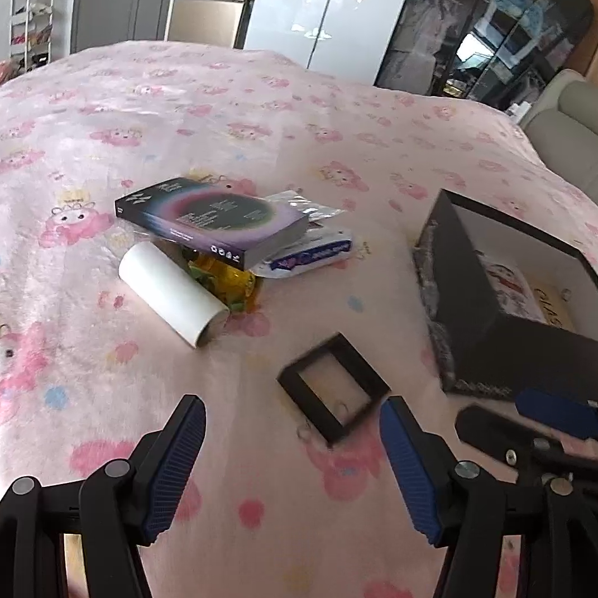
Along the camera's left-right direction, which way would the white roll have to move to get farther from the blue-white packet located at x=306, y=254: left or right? Left
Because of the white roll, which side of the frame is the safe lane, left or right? Right
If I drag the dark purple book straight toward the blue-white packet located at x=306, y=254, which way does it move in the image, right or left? Right
